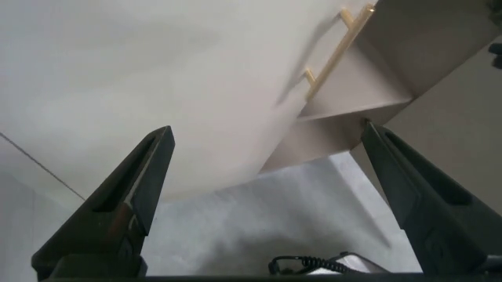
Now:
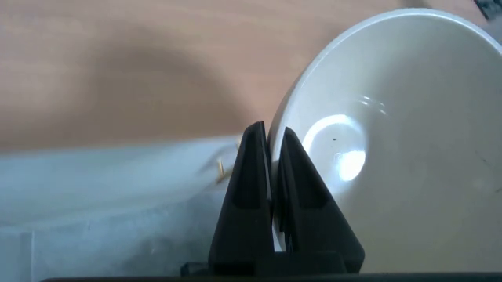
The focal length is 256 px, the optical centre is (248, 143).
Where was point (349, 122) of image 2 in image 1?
out of view
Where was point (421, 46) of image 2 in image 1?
out of view
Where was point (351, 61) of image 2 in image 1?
out of view
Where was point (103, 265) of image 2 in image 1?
[178, 259]
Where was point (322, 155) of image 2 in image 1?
out of view
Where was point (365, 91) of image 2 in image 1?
out of view
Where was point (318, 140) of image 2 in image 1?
out of view
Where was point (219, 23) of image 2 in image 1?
out of view
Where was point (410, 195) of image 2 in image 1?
out of view
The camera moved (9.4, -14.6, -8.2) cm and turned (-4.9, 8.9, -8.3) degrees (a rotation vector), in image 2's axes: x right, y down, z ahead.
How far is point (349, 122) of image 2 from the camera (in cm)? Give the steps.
Match in image 1: out of view, so can't triangulate
Estimated depth ≈ 17.4 cm
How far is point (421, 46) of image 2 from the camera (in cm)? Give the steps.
Match in image 1: out of view, so can't triangulate
Estimated depth ≈ 13.7 cm
